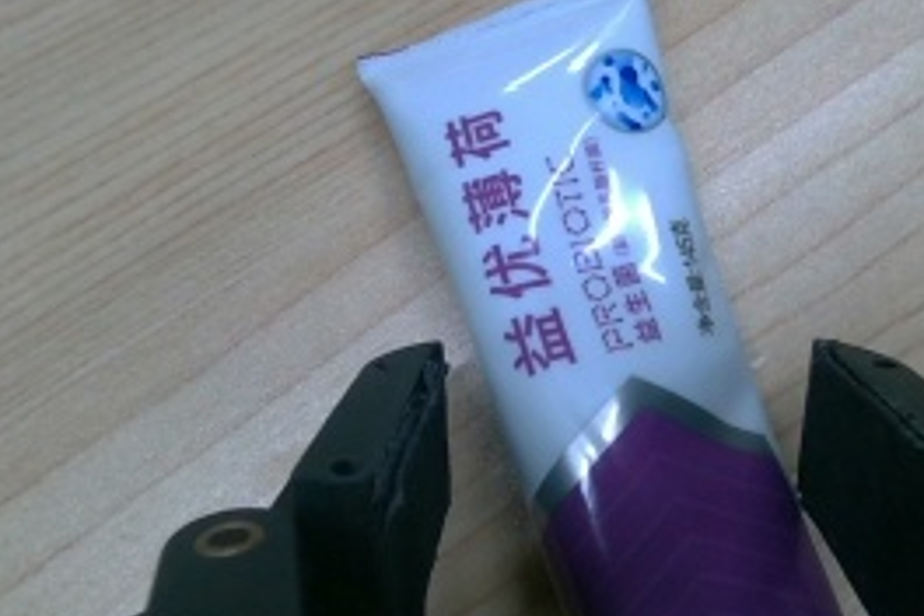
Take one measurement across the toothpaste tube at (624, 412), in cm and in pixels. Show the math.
Real size ~ 3.3 cm
Opposite edges: (512, 447), (749, 374)
Size in pixels = sqrt((749 - 512)**2 + (447 - 374)**2) = 248 px
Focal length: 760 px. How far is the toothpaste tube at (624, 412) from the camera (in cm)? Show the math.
Depth = focal length * real size / size in pixels = 760 * 3.3 / 248 = 10.1 cm
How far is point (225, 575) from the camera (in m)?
0.060
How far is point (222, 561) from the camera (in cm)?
6.2
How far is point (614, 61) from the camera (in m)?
0.105
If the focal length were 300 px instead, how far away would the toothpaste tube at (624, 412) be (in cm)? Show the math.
Depth = focal length * real size / size in pixels = 300 * 3.3 / 248 = 4.0 cm
